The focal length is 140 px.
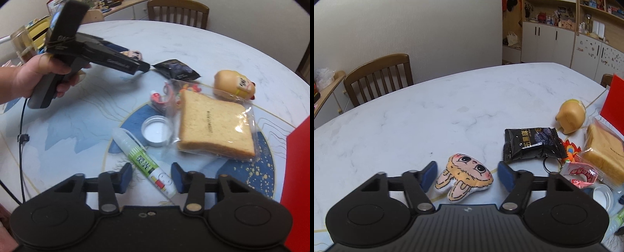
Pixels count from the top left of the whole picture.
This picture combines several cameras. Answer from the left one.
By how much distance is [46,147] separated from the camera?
0.18 m

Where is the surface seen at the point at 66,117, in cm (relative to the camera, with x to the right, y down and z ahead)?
(-14.5, -2.5, 21.2)

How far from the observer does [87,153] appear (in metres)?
0.18

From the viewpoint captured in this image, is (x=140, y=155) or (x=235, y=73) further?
(x=235, y=73)

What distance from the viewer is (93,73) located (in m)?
0.27

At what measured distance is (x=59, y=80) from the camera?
18.0cm

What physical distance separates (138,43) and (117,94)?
0.19 metres

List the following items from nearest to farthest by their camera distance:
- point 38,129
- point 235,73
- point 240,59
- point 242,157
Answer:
point 242,157
point 235,73
point 38,129
point 240,59

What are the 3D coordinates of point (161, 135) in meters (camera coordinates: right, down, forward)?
(0.011, 0.003, 0.182)

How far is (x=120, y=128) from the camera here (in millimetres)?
186

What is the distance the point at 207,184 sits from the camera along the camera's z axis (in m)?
0.09

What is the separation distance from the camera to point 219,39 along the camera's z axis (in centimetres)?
33.0

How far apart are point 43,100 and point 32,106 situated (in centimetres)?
3.1

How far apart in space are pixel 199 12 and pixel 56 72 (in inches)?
38.76

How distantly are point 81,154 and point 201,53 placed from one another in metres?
0.32

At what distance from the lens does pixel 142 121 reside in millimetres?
198

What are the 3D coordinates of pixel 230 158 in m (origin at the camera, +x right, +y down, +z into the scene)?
(0.096, 0.032, 0.158)

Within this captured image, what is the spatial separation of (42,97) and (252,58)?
481 millimetres

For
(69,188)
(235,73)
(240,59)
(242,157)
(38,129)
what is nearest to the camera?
(69,188)

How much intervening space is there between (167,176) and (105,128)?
108 millimetres

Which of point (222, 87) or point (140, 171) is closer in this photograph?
point (140, 171)

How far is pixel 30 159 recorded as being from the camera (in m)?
0.17

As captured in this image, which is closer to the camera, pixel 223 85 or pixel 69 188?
pixel 69 188
